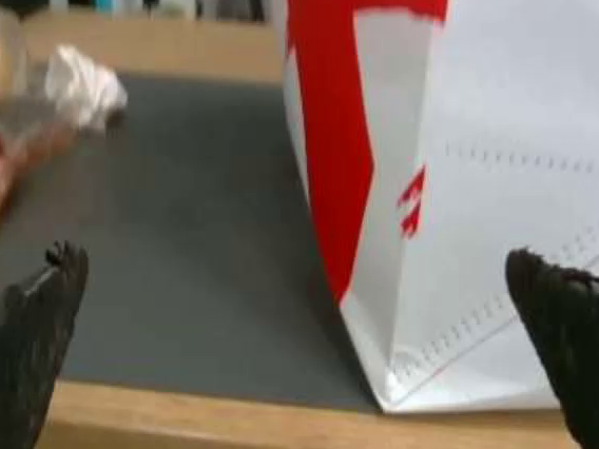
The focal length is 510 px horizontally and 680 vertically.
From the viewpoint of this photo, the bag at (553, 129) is 215 mm away.
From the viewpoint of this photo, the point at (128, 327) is 269 mm away.
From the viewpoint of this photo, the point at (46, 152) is 396 mm away.
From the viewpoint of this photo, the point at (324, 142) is 255 mm away.
